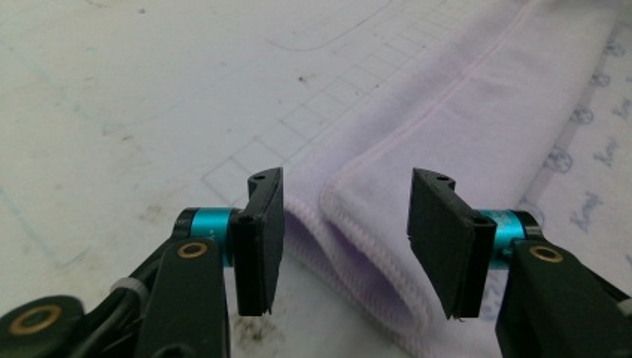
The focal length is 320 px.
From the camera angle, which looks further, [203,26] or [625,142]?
[203,26]

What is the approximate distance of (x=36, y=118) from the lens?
189 mm

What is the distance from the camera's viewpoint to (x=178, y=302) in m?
0.055

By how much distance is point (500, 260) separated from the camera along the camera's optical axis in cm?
7.5

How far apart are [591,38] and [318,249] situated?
12.02 inches

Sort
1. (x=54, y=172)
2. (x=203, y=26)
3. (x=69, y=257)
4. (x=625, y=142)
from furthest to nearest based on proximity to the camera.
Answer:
(x=203, y=26) > (x=625, y=142) > (x=54, y=172) > (x=69, y=257)

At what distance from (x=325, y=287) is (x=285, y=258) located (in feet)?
0.070

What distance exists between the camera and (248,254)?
0.074 metres

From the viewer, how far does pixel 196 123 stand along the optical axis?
194 millimetres

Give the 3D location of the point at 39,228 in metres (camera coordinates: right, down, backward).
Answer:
(-0.129, 0.023, -0.149)

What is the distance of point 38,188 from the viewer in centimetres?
16.2

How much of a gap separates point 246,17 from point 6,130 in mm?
180

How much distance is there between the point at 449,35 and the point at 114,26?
10.38 inches

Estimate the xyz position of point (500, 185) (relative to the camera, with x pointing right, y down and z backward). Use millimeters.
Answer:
(99, 4, -173)

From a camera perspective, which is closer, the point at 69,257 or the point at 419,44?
the point at 69,257

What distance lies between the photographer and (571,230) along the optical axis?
167mm

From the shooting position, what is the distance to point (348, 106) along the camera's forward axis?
21.0 centimetres
